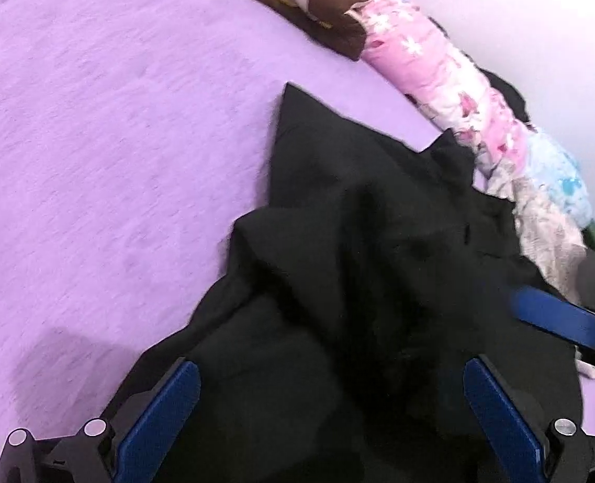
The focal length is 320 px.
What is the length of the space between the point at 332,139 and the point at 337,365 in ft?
0.612

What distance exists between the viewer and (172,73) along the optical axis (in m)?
0.269

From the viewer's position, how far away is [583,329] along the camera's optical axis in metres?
0.125

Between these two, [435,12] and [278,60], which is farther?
[435,12]

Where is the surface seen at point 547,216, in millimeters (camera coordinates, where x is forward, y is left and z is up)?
(540, -527, 70)

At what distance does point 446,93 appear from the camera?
0.647m

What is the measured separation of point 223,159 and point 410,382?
20.4 centimetres

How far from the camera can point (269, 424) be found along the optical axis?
13.5 cm

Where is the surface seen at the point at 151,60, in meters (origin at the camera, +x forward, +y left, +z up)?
(0.262, 0.148, 0.182)

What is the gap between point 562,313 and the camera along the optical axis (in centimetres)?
13.3

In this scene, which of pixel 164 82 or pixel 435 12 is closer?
pixel 164 82

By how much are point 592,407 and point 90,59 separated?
96.3cm

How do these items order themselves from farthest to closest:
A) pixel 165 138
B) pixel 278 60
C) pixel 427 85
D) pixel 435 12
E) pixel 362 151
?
1. pixel 435 12
2. pixel 427 85
3. pixel 278 60
4. pixel 362 151
5. pixel 165 138

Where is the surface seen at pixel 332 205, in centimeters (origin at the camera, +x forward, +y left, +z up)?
(20.0, -2.1, 2.3)

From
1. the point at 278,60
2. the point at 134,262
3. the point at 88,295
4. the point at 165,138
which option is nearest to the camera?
the point at 88,295

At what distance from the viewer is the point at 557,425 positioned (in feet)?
0.173

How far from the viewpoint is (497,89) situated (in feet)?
2.635

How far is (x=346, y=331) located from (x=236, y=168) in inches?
5.87

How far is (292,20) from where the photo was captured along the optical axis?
1.807ft

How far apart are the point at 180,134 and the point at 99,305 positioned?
14.9 cm

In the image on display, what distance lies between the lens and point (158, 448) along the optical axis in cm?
7.4

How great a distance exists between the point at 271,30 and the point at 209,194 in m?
0.413

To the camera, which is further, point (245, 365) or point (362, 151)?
point (362, 151)
